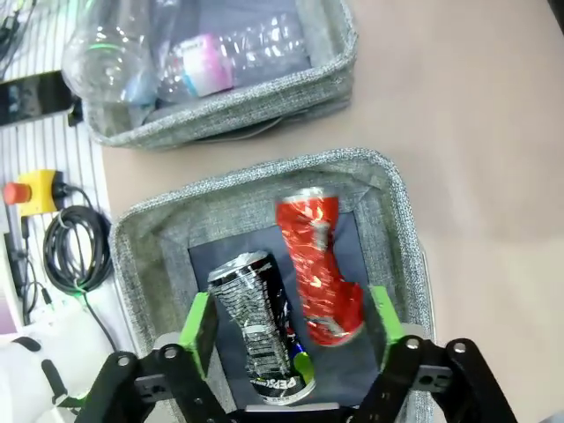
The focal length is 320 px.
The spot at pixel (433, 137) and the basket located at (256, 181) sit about eighteen centimetres from each other.
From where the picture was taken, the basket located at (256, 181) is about twenty-two centimetres away.
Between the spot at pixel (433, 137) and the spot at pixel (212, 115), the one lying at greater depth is the spot at pixel (433, 137).
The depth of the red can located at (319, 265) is twenty-two centimetres.
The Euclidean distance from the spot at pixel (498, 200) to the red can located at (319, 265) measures twenty centimetres.
